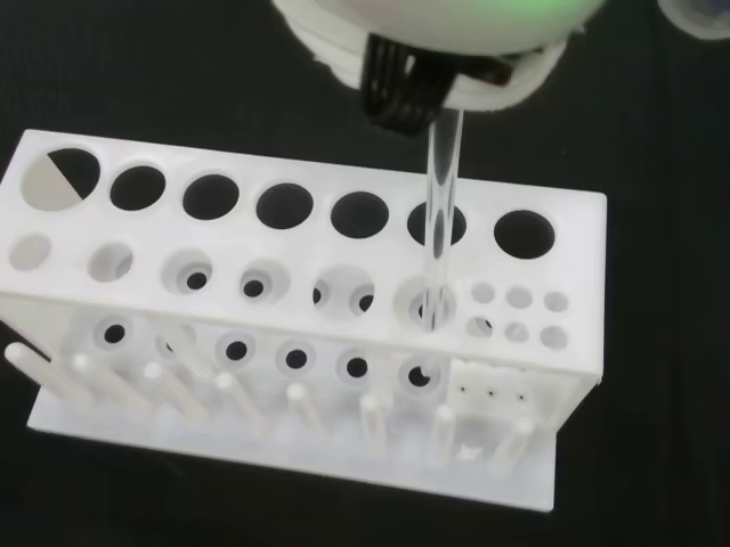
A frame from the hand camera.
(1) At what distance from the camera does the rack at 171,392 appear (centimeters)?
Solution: 27.2 cm
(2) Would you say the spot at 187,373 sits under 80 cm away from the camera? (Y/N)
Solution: Y
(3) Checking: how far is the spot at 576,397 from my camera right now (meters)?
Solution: 0.257 m
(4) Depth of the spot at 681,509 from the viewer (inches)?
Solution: 11.5 in
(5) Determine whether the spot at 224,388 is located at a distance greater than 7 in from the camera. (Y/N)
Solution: Y
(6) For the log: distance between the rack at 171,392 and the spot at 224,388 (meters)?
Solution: 0.031 m
